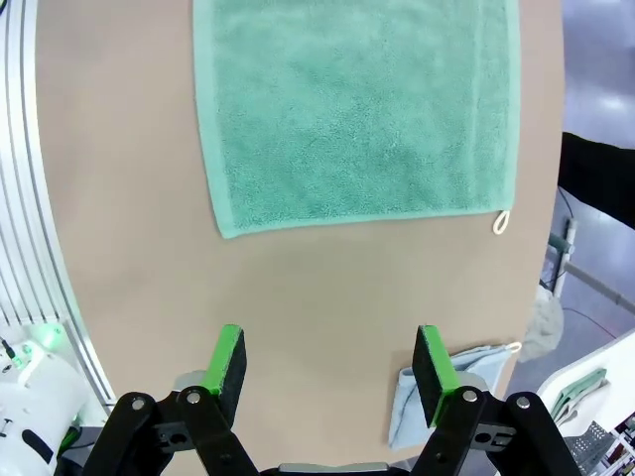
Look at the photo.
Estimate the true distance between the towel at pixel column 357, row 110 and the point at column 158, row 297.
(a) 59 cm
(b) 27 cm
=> (b)
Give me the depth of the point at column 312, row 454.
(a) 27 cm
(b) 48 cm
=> (b)
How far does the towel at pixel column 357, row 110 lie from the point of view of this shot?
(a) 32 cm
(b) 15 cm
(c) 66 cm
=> (a)
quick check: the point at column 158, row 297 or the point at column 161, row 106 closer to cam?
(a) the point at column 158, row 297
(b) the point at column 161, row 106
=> (b)
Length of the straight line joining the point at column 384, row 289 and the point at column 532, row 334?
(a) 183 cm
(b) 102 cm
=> (b)
